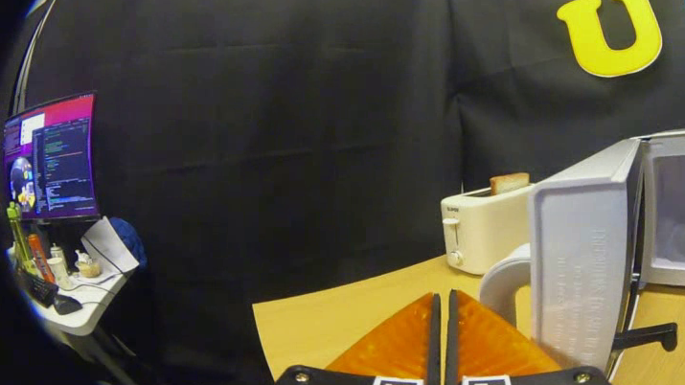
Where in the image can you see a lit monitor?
(50,158)

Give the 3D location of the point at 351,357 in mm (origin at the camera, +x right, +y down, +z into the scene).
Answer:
(-2, 64, 95)

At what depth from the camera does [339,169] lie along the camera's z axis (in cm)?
93.6

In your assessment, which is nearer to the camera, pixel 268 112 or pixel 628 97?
pixel 628 97

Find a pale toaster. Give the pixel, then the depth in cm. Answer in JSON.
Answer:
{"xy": [486, 228], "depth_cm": 50.3}

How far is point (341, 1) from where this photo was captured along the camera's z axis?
35.95 inches

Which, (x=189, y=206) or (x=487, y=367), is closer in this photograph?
(x=487, y=367)

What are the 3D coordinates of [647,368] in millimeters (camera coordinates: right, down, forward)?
(247, 206, 138)

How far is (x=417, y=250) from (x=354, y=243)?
21.0 centimetres

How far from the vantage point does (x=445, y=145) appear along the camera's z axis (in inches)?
39.73

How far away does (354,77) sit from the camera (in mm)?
940

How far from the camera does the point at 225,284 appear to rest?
34.09 inches

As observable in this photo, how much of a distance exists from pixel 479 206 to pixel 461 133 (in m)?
0.616

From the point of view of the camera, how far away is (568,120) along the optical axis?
26.06 inches

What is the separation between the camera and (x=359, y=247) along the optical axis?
95.2cm

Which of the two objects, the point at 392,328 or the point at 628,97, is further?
the point at 628,97

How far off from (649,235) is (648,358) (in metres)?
0.181

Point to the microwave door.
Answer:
(582, 256)

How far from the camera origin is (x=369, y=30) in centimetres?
94.4

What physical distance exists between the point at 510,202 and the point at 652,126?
0.443 meters
